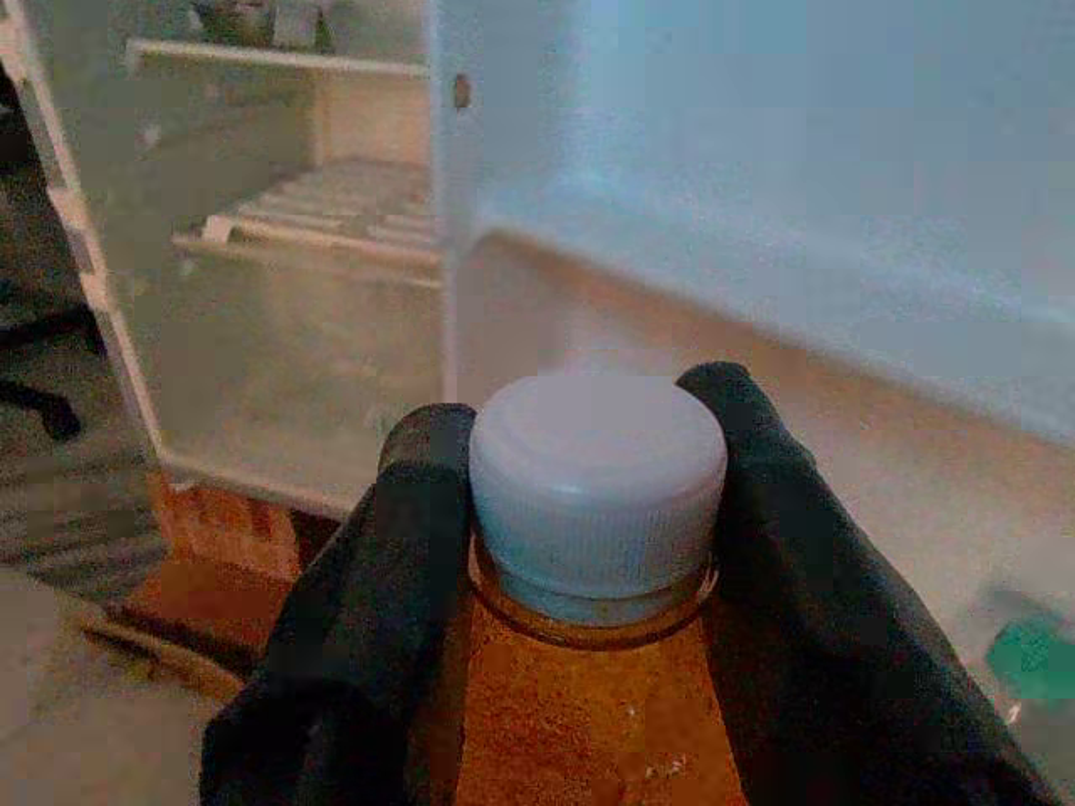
**Question:** Please say whether the ribbed matt plastic cap located at (597, 487) is narrow enough for gripper fingers that open to 0.01 metres.
**Answer:** No

**Question:** Which way, up or down in the image, would the bottle have to slide to end up at the ribbed matt plastic cap located at (597, 487)?
**Answer:** Up

